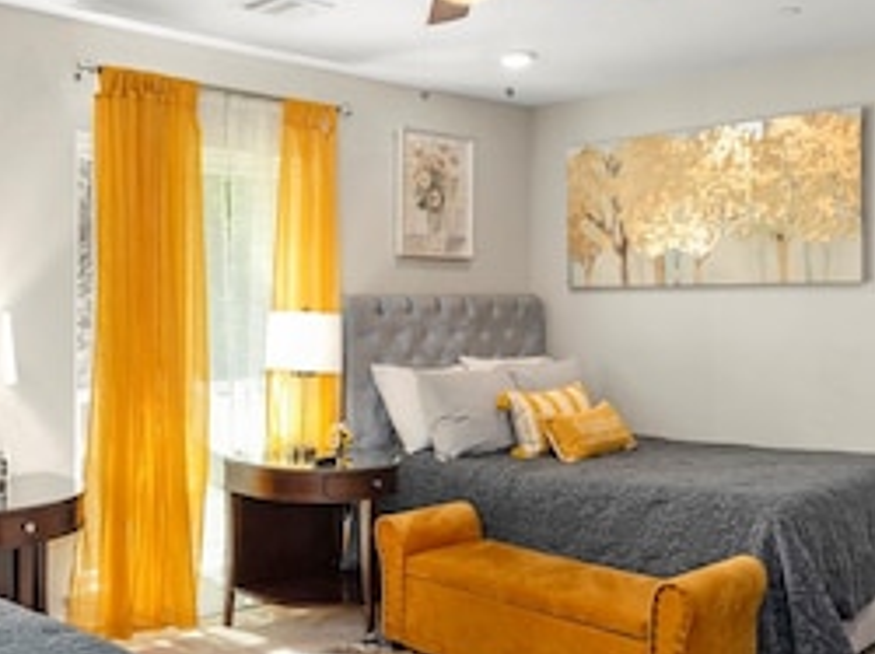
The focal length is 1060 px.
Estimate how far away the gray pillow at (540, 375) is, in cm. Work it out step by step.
Opposite edges: (510, 377), (579, 368)
Physical size ≈ 34.2 cm
Size in the image = √((579 − 510)² + (377 − 368)²) = 70 px
Distance from the camera = focal length × physical size ÷ size in the image = 1060 × 34.2 ÷ 70 = 517.9 cm
